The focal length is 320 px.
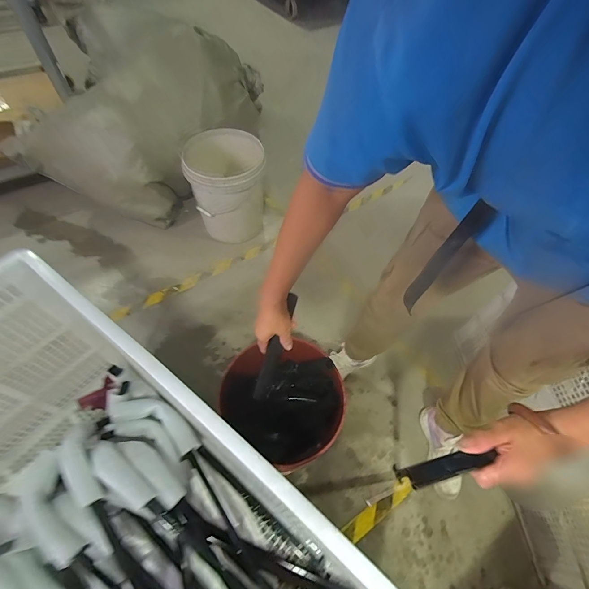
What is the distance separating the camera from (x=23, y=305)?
0.693 metres

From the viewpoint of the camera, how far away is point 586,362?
1.869 feet

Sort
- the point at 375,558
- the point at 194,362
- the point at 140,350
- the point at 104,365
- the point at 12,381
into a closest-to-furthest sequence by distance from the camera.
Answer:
1. the point at 140,350
2. the point at 12,381
3. the point at 375,558
4. the point at 104,365
5. the point at 194,362

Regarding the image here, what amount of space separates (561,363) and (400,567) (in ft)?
2.429

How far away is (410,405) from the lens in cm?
115.5

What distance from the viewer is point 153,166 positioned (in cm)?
129.8

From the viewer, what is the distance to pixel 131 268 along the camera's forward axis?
4.622ft

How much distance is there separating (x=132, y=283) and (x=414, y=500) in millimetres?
1311

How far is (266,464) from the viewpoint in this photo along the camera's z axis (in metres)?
0.452

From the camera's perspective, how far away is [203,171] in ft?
4.323

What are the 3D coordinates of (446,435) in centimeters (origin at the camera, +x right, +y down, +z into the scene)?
(46.7, 43.5, 98.5)

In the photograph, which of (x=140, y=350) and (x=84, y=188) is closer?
(x=140, y=350)

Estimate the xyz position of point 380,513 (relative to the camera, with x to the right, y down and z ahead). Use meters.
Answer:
(0.259, 0.660, 0.967)

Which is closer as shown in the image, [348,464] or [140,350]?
[140,350]

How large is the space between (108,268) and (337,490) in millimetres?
1285

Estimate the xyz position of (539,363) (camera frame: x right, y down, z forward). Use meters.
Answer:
(0.489, 0.138, 0.640)

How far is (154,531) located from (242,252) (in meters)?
1.048

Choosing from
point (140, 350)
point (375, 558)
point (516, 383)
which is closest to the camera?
point (140, 350)

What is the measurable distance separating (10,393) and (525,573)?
4.856ft

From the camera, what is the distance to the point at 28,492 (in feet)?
2.440

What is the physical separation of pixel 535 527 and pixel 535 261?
36.65 inches

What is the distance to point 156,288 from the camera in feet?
4.461

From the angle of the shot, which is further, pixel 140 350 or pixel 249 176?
pixel 249 176
